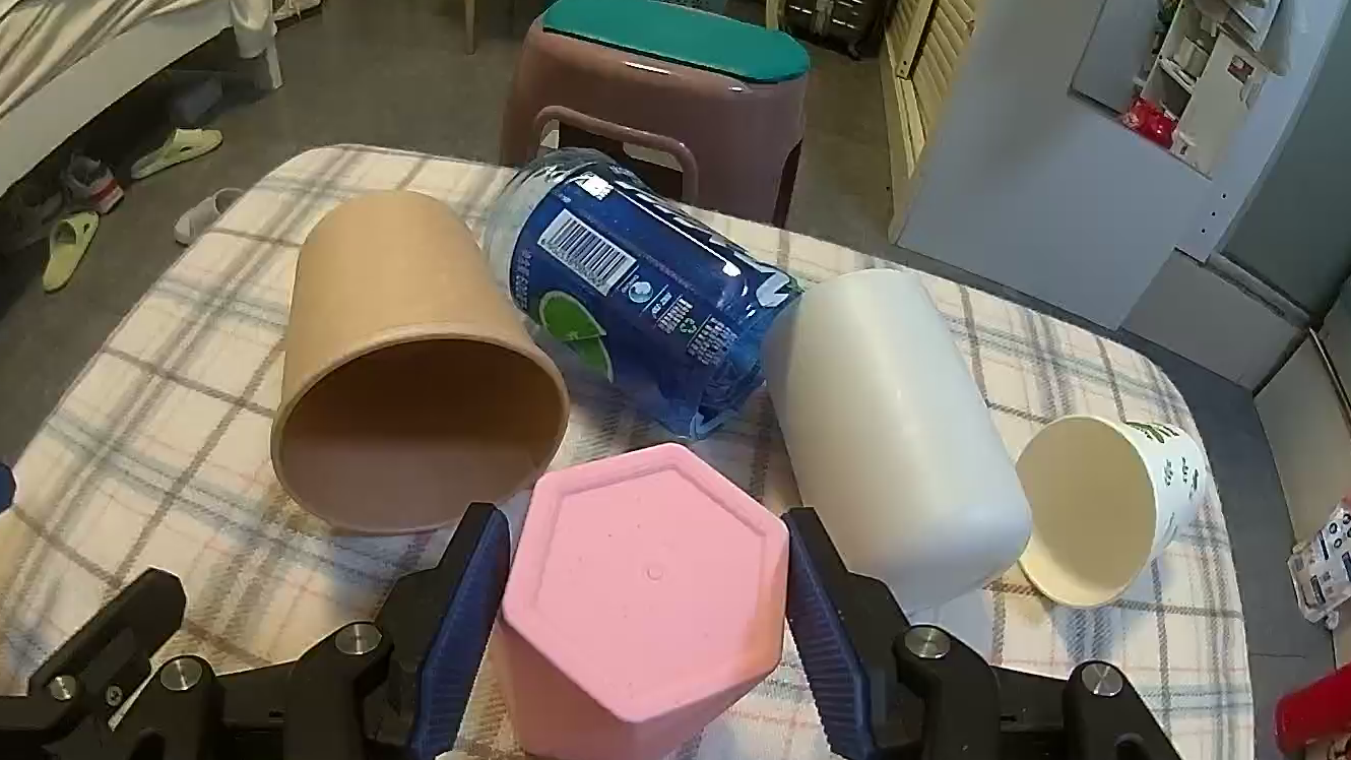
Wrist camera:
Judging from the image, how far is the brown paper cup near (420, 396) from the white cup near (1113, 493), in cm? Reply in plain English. Straight-line distance, the brown paper cup near (420, 396) to the white cup near (1113, 493): 25.7 centimeters.
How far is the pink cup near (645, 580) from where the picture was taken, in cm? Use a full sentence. The camera is separated from the pink cup near (645, 580) by 9.9 centimeters.
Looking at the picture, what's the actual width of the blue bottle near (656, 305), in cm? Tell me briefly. In reality, the blue bottle near (656, 305) is 6.6 centimeters wide.
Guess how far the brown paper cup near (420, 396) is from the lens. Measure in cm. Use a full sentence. Looking through the camera, the brown paper cup near (420, 396) is about 22.8 centimeters away.
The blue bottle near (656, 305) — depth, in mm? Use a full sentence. The blue bottle near (656, 305) has a depth from the camera of 195 millimeters.
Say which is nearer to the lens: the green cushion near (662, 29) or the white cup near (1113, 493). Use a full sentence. Measured from the camera, the closer of the green cushion near (662, 29) and the white cup near (1113, 493) is the white cup.
